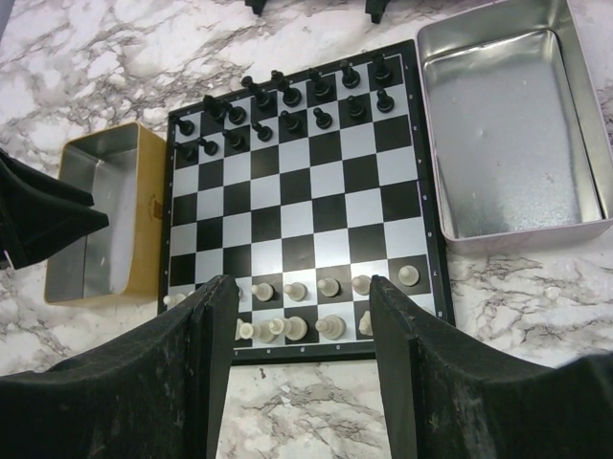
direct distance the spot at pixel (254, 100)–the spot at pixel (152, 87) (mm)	173
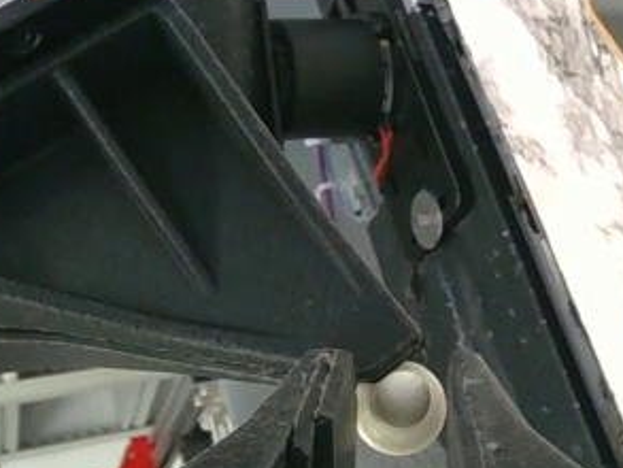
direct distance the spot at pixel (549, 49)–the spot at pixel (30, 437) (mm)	2250
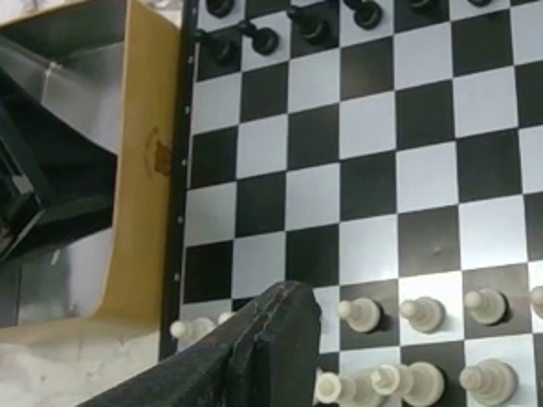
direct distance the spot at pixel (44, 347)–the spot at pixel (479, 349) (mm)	278
